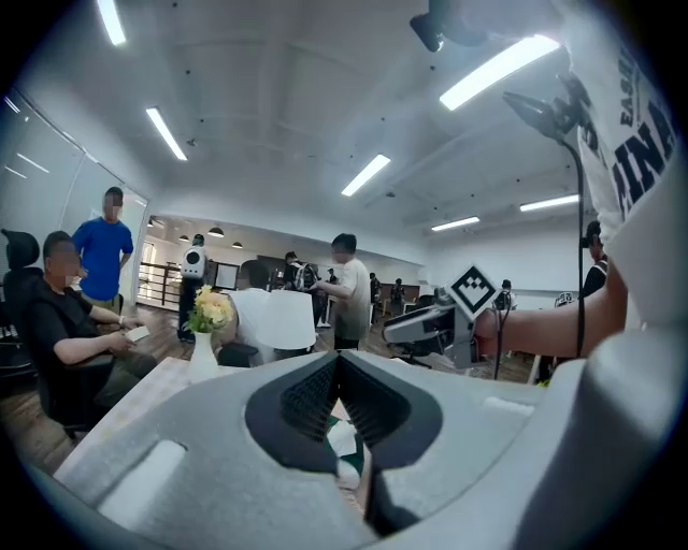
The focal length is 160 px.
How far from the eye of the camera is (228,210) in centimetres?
306.2

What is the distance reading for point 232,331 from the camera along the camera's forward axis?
0.902 meters

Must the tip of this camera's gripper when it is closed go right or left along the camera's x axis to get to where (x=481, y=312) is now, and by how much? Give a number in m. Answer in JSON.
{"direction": "right", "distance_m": 0.185}

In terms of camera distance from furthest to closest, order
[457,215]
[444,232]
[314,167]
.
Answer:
[444,232]
[457,215]
[314,167]

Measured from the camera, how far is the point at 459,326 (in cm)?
19.3

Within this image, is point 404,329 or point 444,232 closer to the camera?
point 404,329

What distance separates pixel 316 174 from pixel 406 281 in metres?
4.478

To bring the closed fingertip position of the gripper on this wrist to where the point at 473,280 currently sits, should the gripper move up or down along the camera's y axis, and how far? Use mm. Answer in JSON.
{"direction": "up", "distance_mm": 42}

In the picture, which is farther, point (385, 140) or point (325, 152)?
point (325, 152)

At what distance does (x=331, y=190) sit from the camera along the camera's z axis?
13.008 ft

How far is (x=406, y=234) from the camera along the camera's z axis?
4993 millimetres

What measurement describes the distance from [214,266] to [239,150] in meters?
2.513

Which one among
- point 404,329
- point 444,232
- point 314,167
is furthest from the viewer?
point 444,232

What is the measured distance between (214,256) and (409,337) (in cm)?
629.9

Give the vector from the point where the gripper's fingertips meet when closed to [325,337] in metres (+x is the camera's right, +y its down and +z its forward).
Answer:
(-0.319, 1.285, 3.115)

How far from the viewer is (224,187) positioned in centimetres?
299.7

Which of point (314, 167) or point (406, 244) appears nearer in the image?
point (314, 167)

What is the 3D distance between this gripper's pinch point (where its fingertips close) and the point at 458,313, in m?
0.181

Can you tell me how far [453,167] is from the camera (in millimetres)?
2329

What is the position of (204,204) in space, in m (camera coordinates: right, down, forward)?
(-3.008, -1.529, 2.852)

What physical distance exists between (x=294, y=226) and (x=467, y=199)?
411.5 centimetres

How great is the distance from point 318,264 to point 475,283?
18.250ft

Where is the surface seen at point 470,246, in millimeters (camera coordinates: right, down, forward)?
(3648, -751, 3841)

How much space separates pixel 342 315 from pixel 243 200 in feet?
11.436

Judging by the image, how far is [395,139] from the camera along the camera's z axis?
2199 millimetres

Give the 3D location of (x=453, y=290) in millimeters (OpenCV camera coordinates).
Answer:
(160, 25, 204)

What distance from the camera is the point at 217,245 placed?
15.621 feet
